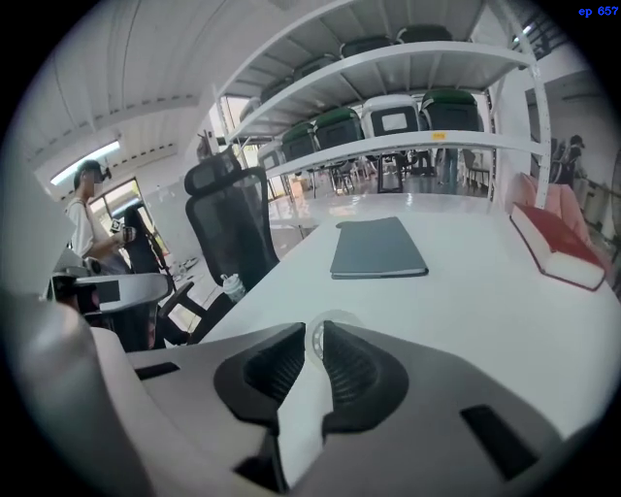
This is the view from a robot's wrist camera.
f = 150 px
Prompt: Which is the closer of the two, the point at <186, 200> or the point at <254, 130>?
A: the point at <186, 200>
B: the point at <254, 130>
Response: B

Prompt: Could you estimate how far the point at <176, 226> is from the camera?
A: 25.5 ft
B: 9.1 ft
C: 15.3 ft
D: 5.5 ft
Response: B

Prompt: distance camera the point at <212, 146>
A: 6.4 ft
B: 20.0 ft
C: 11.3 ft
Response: C

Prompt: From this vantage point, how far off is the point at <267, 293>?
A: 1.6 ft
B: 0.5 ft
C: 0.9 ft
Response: C

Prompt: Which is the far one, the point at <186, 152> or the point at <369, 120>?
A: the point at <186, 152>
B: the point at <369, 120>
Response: A

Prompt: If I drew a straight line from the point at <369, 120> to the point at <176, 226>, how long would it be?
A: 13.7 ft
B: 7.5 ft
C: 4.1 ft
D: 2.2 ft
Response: A

